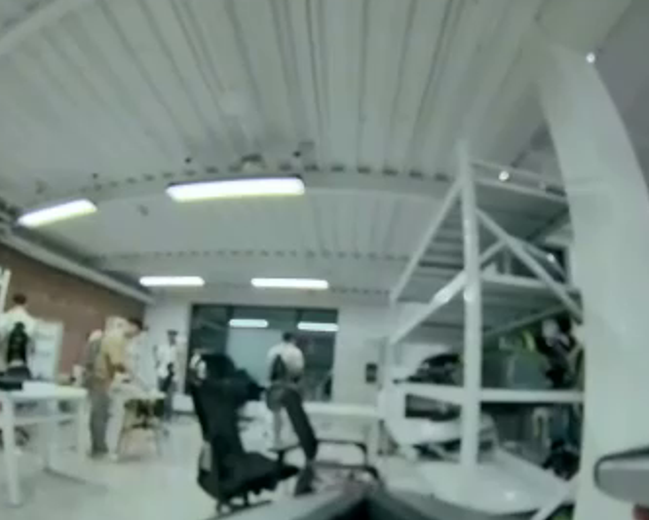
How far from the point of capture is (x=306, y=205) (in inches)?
132.85

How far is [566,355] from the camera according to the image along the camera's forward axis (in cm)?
92.6

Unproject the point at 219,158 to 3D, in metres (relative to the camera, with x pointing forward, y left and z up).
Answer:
(2.693, 0.944, 0.937)

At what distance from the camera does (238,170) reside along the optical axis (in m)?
2.856

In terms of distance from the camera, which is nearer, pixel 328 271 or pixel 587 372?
pixel 587 372

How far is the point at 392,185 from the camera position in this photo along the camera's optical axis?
266.5cm

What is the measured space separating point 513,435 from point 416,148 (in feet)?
11.756

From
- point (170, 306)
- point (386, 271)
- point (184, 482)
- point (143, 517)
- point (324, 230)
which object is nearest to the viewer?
point (143, 517)

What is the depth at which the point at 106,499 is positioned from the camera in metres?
1.450

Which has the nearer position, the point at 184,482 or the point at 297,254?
the point at 184,482

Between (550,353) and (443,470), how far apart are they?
72.8 centimetres

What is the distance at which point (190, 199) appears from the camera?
3.362m

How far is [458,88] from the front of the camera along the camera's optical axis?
1785mm

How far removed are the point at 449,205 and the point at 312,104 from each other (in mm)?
1362

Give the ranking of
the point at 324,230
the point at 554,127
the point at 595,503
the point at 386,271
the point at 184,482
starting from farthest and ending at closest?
the point at 386,271, the point at 324,230, the point at 184,482, the point at 554,127, the point at 595,503

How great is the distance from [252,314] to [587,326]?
4.903m

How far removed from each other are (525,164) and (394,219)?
5.054 ft

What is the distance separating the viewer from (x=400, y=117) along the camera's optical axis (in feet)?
6.966

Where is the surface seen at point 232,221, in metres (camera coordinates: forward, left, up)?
(3.810, 1.156, 0.517)

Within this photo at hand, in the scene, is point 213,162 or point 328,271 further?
point 328,271

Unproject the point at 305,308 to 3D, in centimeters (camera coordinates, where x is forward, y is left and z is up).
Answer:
(514.5, 35.2, -84.3)

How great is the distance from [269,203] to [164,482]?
298.0cm

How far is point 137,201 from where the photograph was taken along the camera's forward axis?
3034 millimetres
